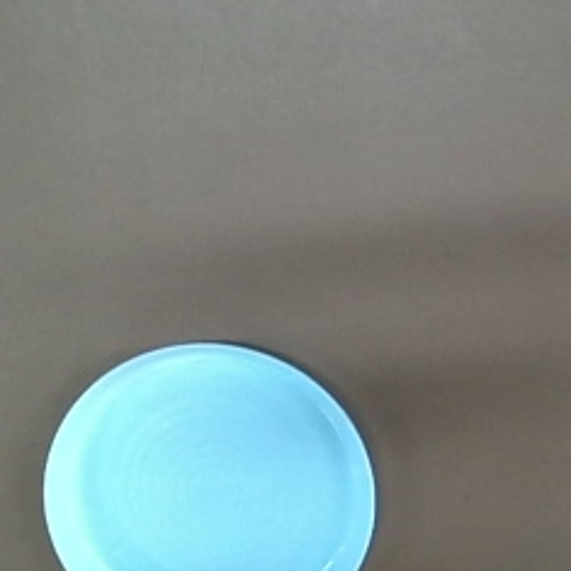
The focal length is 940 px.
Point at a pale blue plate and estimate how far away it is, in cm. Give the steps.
Position in the image: (207, 477)
Edge pixels: (44, 496), (372, 496)
Apparent size = 372 − 44 = 328 px
True size ≈ 18.5 cm
Depth = focal length × true size ÷ apparent size = 940 × 18.5 ÷ 328 = 53.0 cm
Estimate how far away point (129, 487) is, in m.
0.54
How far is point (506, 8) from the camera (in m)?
0.49
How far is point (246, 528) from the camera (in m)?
0.55
